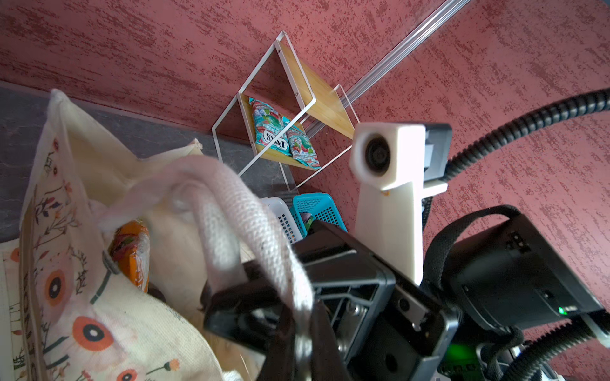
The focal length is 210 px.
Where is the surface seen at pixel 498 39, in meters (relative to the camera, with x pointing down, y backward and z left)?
(-0.393, -0.600, -0.553)

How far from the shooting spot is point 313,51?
599mm

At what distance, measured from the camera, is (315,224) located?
0.162 metres

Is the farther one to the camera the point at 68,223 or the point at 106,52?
the point at 106,52

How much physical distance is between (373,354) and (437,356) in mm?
29

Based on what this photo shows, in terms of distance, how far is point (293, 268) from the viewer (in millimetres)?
79

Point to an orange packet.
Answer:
[132,250]

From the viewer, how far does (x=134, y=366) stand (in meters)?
0.173

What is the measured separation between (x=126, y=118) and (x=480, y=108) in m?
0.945

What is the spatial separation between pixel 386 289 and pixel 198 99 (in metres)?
0.641

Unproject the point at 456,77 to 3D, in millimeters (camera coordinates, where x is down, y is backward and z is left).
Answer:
(-320, -656, -474)

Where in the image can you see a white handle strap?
(231, 210)

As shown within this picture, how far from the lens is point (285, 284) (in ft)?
0.256

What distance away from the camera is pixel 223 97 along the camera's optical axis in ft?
2.013

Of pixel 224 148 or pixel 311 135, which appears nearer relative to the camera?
pixel 224 148

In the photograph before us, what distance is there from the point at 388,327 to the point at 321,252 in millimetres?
47

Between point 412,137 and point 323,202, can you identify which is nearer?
point 412,137

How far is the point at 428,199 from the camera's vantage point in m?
0.125

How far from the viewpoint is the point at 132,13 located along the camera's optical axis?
14.79 inches
